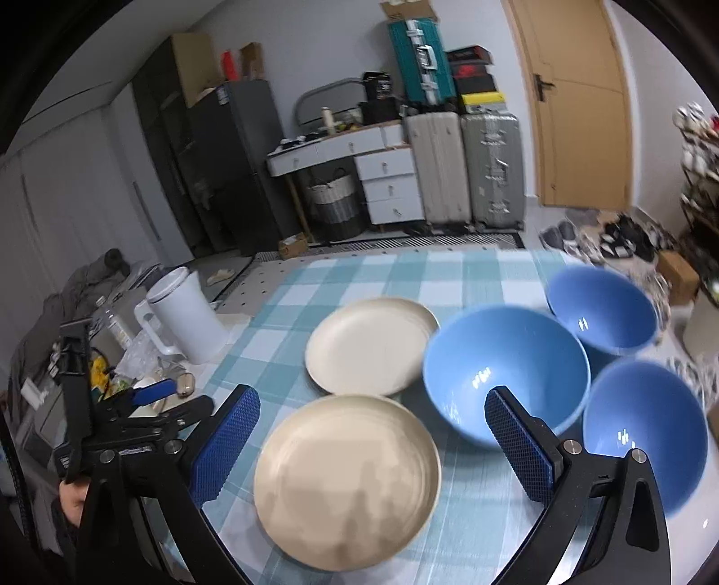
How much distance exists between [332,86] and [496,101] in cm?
126.9

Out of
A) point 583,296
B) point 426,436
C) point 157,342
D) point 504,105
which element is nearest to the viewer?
point 426,436

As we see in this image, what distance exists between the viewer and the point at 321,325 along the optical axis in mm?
472

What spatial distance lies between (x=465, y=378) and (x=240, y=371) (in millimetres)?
399

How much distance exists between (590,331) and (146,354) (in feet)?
3.60

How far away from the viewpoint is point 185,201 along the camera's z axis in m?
2.32

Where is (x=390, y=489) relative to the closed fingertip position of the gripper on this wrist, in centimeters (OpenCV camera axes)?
(1.8, 15.4, 11.7)

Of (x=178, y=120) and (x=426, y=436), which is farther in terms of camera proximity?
(x=178, y=120)

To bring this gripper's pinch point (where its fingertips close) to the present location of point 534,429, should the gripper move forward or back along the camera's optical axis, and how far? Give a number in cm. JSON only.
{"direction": "back", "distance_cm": 5.7}

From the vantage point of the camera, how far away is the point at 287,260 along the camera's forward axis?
204.7 cm

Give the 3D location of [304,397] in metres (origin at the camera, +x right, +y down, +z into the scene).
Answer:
(-0.104, 0.133, 0.392)

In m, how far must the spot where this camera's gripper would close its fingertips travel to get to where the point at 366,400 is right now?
0.21

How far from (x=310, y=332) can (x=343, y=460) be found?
27.2 cm

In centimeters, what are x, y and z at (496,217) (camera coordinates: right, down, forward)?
(83.0, -62.2, 164.3)

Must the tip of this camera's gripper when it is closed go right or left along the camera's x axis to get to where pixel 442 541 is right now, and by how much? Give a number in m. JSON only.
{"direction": "right", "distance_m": 0.067}

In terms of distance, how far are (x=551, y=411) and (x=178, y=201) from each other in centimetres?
344.6

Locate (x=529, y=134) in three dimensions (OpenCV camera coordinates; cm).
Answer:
(126.8, -141.4, 161.9)

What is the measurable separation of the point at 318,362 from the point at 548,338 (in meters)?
0.33

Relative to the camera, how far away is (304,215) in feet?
7.30

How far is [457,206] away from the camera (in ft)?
5.58

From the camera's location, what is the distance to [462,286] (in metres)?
0.50

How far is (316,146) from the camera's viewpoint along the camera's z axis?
1.66 m

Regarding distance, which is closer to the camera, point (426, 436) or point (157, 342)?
point (426, 436)

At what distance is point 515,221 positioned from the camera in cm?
162.7

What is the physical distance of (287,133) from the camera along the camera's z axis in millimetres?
2101

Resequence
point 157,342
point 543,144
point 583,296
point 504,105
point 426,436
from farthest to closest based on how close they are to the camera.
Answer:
point 543,144 > point 504,105 > point 157,342 > point 583,296 > point 426,436

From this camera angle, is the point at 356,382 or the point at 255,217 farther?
the point at 255,217
